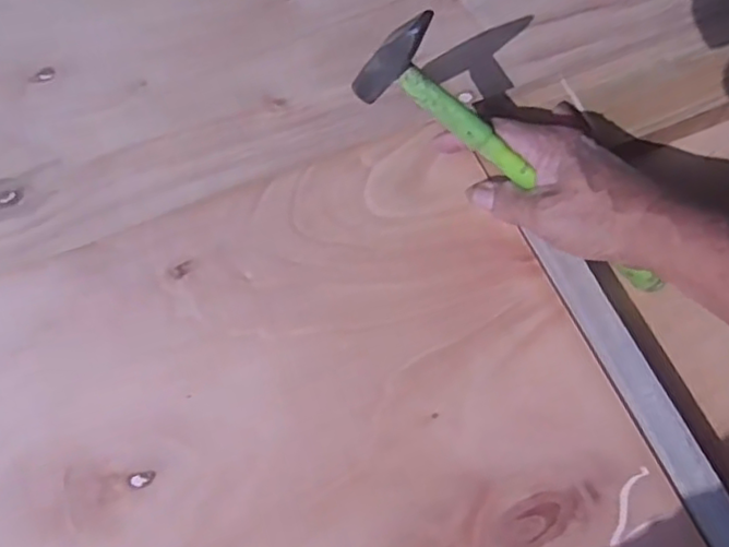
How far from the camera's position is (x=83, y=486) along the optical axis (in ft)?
1.301

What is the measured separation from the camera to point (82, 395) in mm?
416

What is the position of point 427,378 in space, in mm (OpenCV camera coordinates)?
(38, 63, 414)

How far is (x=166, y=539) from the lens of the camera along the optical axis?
0.382m

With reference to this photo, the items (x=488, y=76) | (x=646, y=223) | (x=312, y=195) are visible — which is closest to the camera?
(x=646, y=223)

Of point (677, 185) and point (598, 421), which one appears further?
point (677, 185)

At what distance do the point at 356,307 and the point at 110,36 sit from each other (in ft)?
1.200

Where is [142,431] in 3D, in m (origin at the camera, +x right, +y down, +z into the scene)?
(-0.129, 0.092, 0.407)

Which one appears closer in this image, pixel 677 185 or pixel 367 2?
pixel 677 185

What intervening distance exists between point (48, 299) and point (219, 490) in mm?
169

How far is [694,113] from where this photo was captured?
492mm

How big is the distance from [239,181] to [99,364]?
0.155m

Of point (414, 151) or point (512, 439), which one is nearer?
point (512, 439)

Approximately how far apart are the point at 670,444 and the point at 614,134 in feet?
0.712

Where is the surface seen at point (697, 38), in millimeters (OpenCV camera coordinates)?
(255, -179, 517)

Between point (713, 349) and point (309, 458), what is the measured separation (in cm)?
26.5

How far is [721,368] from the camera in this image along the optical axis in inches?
17.15

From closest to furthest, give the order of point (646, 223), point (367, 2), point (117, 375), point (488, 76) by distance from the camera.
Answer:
1. point (646, 223)
2. point (117, 375)
3. point (488, 76)
4. point (367, 2)

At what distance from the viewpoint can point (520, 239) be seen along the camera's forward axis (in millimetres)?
448

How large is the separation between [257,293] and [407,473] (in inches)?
5.74

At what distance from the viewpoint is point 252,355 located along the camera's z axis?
427 millimetres

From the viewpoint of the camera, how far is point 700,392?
43.9 centimetres

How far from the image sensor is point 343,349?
0.425 meters
